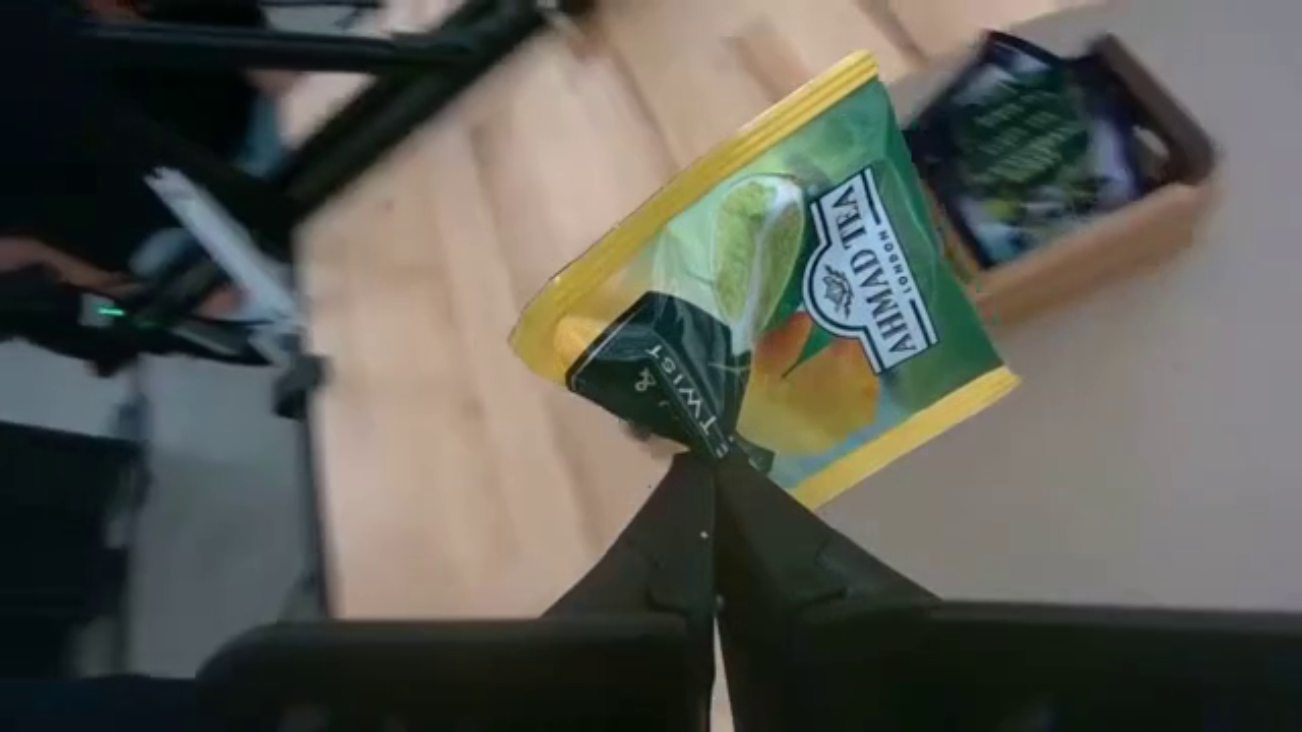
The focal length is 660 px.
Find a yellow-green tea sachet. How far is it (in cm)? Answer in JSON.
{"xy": [784, 275], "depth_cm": 10.9}
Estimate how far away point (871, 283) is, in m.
0.111
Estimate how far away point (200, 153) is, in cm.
51.9
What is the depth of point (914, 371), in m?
0.116
